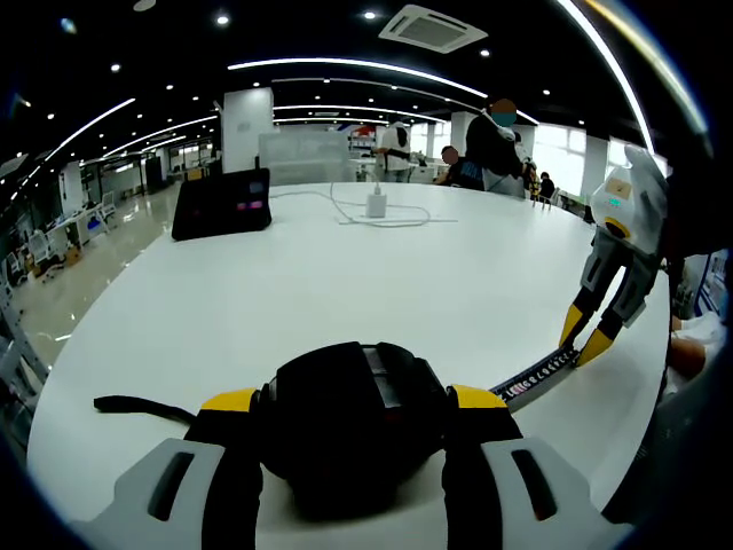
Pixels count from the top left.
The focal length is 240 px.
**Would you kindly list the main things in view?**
In view are a white table, a black object held between gripper fingers, a second gripper, a black tablet-like device, a white charger with a cable, several people and ceiling lights.

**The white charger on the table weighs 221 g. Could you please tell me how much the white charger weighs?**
221 g

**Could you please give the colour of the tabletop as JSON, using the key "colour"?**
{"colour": "white"}

**Depth reading at point [370, 102], in cm? Number only.**
506.6

**How far is point [213, 405] from me, looking through this camera, in cm? Number only.**
7.4

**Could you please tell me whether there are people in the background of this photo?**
Yes, there are.

**Which is nearer to the camera, would you say: point [274, 393] or point [396, 81]?**
point [274, 393]

**Identify whichever of point [293, 217] and the black tape measure case at [348, 407] lies farther from the camera.**
point [293, 217]

